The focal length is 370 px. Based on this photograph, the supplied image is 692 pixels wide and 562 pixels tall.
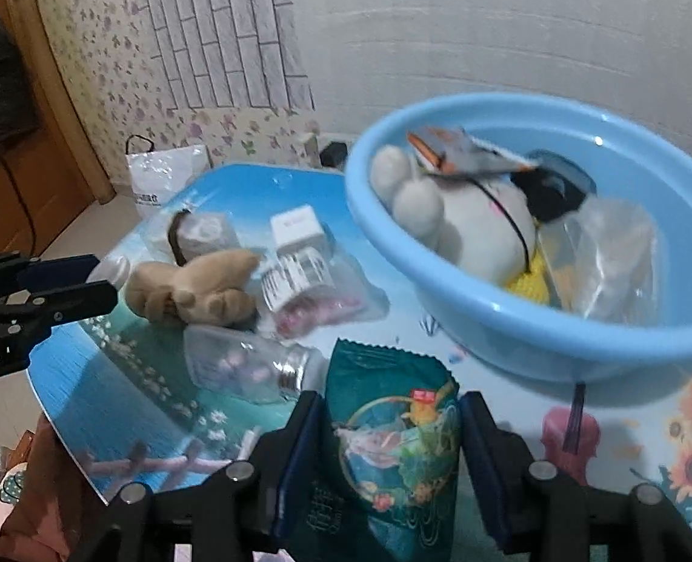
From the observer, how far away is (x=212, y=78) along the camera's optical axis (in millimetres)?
918

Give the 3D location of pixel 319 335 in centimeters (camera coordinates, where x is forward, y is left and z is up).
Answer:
(23.7, 1.7, -3.5)

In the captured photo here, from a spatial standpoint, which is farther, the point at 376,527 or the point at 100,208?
the point at 100,208

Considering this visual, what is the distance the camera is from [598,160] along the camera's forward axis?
0.785 feet

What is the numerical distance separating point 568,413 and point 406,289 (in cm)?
13.4

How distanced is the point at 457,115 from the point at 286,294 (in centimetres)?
18.5

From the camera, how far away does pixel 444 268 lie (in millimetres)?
126

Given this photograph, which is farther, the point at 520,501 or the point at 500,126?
the point at 500,126

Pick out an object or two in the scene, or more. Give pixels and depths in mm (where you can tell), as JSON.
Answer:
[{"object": "white plush toy", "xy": [475, 234], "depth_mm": 170}, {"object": "brown plush toy", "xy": [196, 288], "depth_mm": 225}, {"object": "white box", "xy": [299, 231], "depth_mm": 275}, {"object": "clear bottle", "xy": [245, 364]}, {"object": "table", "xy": [687, 439], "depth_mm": 133}, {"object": "blue basin", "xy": [608, 337], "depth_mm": 95}]

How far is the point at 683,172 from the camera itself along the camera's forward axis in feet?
0.579

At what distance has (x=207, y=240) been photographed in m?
0.262

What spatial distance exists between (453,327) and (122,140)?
1.774 meters

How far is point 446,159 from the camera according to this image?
0.162 metres

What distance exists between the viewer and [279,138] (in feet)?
3.193

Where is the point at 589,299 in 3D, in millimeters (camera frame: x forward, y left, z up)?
(127, -98, -6)

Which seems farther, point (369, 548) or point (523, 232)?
point (523, 232)

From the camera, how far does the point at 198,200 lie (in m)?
0.404
